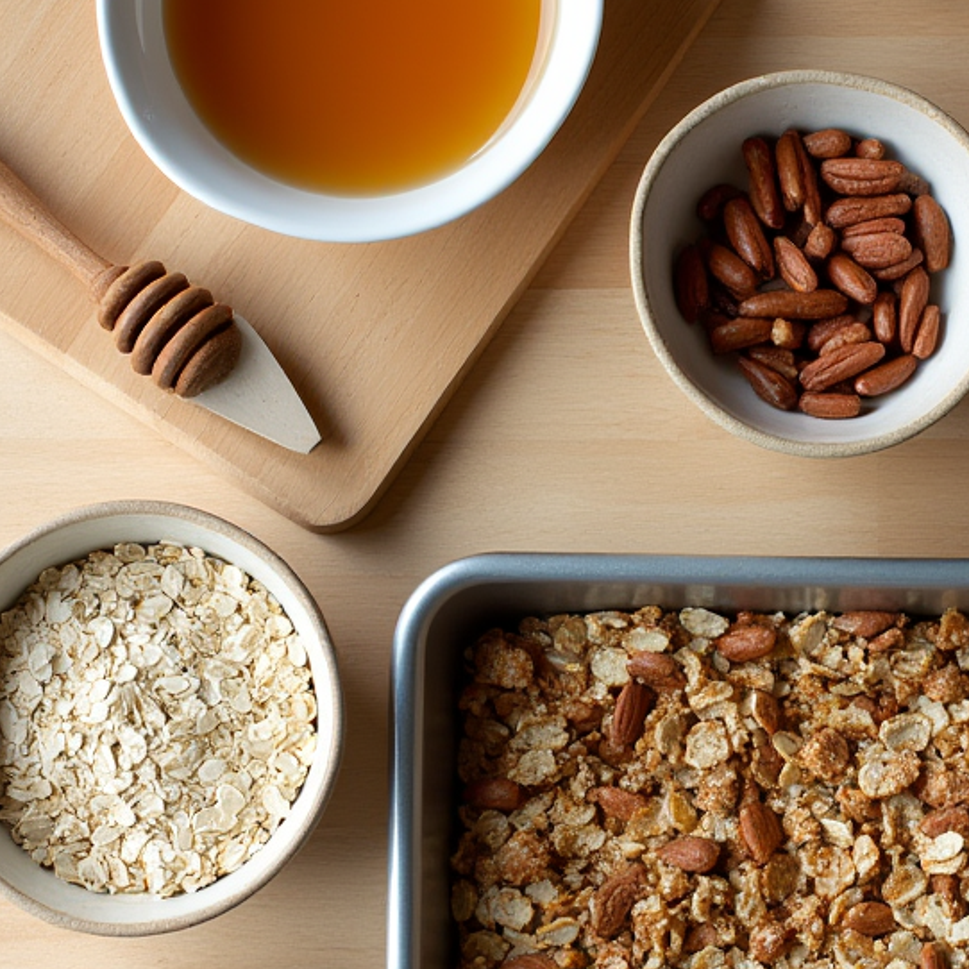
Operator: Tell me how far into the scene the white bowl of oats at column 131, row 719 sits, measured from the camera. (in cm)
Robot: It's 68.4 cm away.
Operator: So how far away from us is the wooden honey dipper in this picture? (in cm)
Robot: Depth: 69.9 cm.
